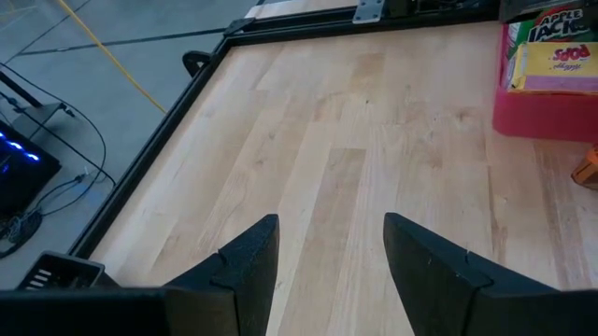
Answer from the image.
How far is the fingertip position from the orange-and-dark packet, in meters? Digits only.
0.321
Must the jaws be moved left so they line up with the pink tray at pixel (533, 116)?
Nope
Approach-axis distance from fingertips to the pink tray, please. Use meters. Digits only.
0.221
